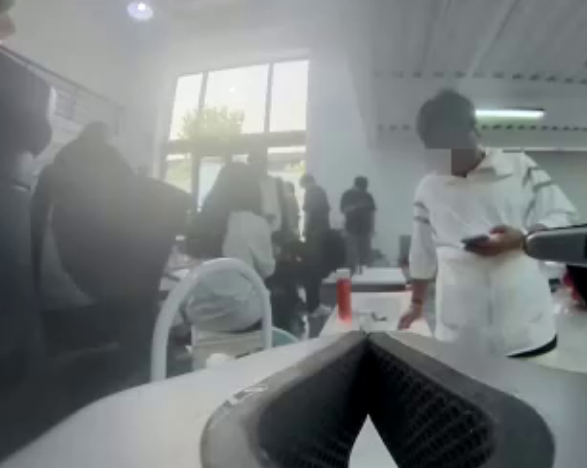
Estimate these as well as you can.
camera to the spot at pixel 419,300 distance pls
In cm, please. 115.8
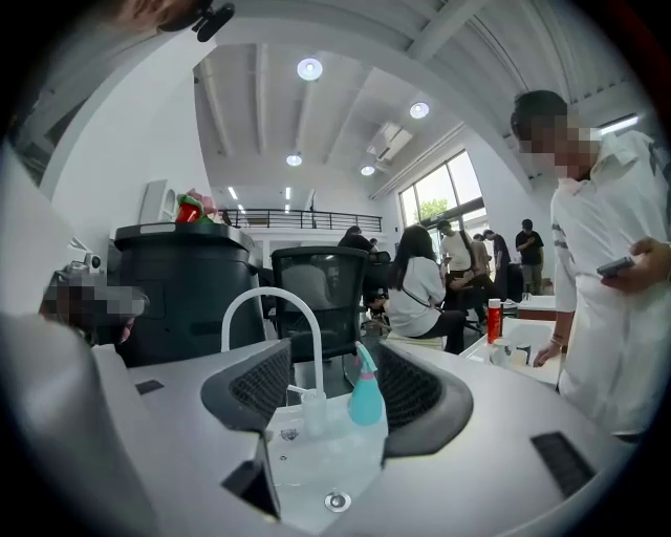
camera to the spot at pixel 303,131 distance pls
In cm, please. 454.5
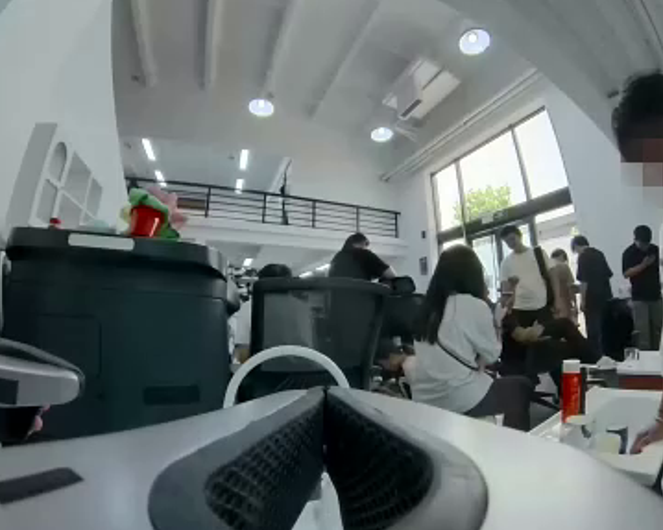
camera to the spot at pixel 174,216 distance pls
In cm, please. 58.9
